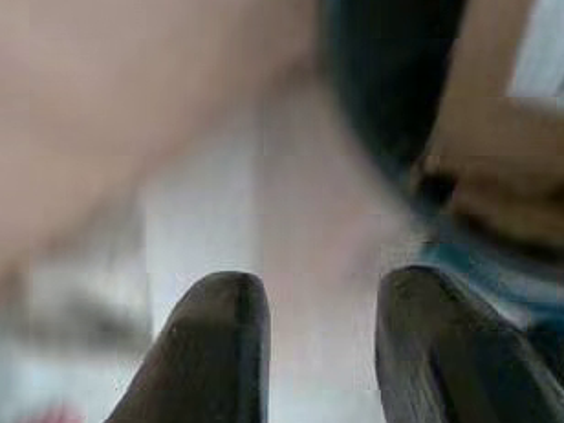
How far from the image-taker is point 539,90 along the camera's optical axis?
43.5cm

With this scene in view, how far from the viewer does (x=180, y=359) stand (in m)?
0.07

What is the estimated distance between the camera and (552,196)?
47.8cm

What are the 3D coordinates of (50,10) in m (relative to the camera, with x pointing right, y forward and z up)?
(-0.111, 0.354, 0.096)

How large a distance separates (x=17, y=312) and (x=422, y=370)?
76.1 centimetres

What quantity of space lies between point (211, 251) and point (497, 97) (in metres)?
0.34

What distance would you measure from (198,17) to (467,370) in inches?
15.80

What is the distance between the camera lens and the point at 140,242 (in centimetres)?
72.2

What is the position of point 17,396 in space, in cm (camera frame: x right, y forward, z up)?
(-27.9, 75.9, -19.4)

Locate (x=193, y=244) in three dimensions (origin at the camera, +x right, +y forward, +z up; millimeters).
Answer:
(-86, 702, -32)

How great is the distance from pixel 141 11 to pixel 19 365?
0.49 meters

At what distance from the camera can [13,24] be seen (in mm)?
348

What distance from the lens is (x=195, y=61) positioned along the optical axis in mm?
501

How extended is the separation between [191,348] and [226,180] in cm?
62.4

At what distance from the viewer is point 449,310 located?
0.08 metres

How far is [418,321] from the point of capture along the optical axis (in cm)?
7.9

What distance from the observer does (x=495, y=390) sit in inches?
2.65
